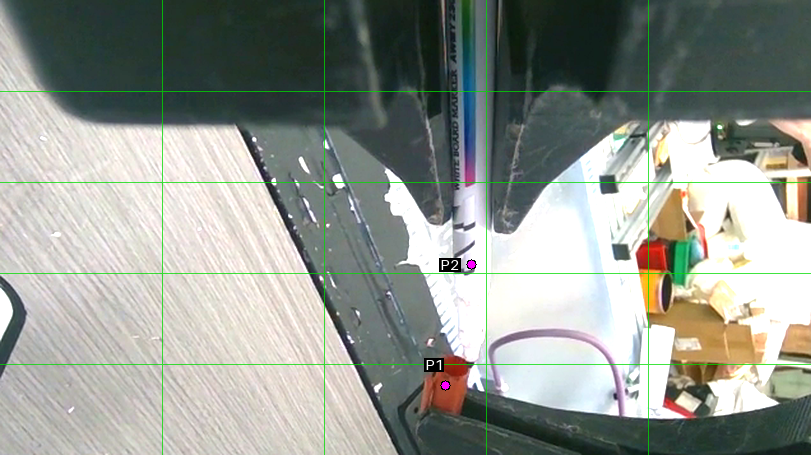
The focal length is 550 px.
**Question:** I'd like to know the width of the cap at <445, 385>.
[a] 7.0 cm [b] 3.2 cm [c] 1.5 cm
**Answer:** [c]

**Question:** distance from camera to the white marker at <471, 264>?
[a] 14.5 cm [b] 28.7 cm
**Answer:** [a]

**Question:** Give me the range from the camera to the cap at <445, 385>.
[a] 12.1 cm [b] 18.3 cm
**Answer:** [b]

